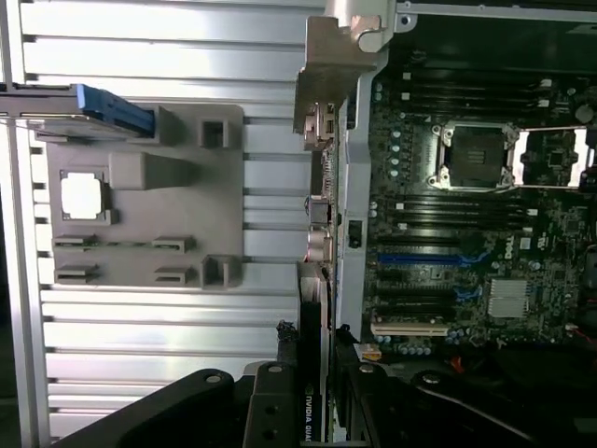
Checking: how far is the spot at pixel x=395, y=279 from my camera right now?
Around 16.5 inches
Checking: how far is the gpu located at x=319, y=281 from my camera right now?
Around 5.5 inches
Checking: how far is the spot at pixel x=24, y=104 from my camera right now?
Around 10.1 inches
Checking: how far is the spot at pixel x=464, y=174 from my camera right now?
Around 15.9 inches
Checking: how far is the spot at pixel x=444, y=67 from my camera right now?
Around 15.2 inches
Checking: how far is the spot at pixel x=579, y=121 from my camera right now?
Around 15.5 inches
